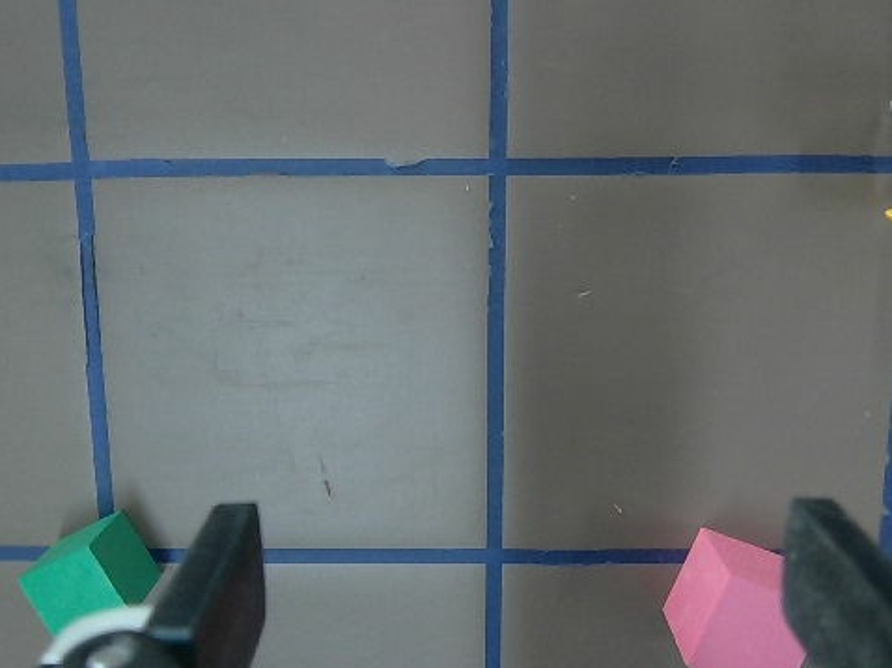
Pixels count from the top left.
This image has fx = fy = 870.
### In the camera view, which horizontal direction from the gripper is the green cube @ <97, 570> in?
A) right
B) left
B

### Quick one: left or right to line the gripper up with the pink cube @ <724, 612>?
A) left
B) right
B

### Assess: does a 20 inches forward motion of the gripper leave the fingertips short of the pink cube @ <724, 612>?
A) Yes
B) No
B

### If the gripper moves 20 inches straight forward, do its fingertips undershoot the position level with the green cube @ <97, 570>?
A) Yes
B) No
B

